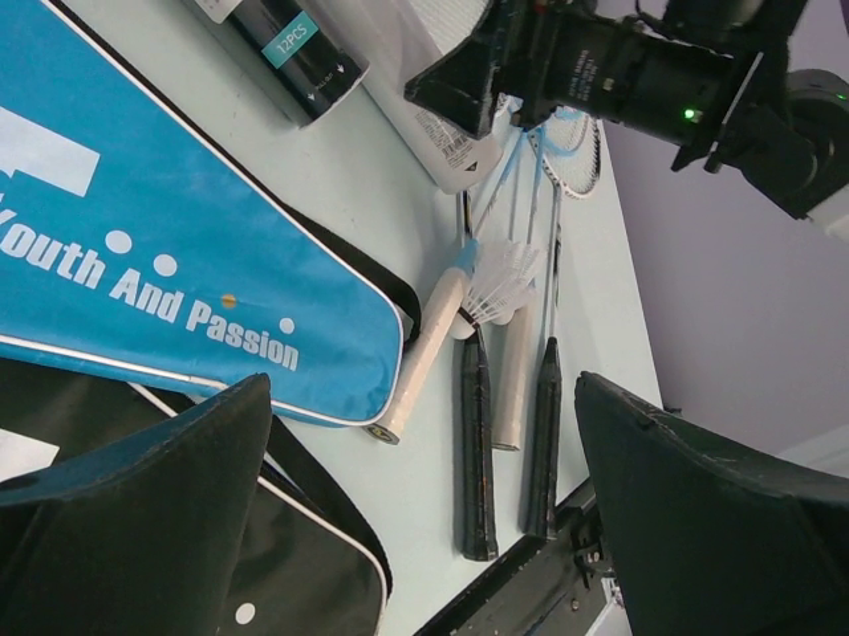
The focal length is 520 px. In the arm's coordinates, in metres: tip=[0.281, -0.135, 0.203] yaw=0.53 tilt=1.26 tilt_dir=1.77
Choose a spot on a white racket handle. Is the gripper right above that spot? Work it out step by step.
White racket handle: pixel (443, 304)
Going straight down, the gripper lands at: (188, 413)
Gap right in the picture ≈ 0.199 m
Gap up in the picture ≈ 0.098 m
Picture right, in the arm's axes = (cos(yaw), sin(yaw)) = (cos(0.53), sin(0.53)) = (0.863, 0.506)
Picture up, in the arm's axes = (-sin(yaw), cos(yaw)) = (-0.506, 0.863)
Move = gap right × picture right + gap up × picture up = 0.199 × (0.863, 0.506) + 0.098 × (-0.506, 0.863) = (0.122, 0.185) m
Goal = tip + move = (0.281, -0.135) + (0.122, 0.185) = (0.403, 0.050) m
Length of the move = √(0.122² + 0.185²) = 0.222 m
Lined up (within 0.02 m)? 0.222 ≥ 0.02, so no
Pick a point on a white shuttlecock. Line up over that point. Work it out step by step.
White shuttlecock: pixel (508, 265)
Going straight down, the gripper lands at: (188, 413)
Gap right in the picture ≈ 0.274 m
Gap up in the picture ≈ 0.147 m
Picture right, in the arm's axes = (cos(yaw), sin(yaw)) = (cos(0.53), sin(0.53)) = (0.863, 0.506)
Picture up, in the arm's axes = (-sin(yaw), cos(yaw)) = (-0.506, 0.863)
Move = gap right × picture right + gap up × picture up = 0.274 × (0.863, 0.506) + 0.147 × (-0.506, 0.863) = (0.162, 0.266) m
Goal = tip + move = (0.281, -0.135) + (0.162, 0.266) = (0.443, 0.131) m
Length of the move = √(0.162² + 0.266²) = 0.311 m
Lined up to begin with (within 0.02 m)? 0.311 ≥ 0.02, so no
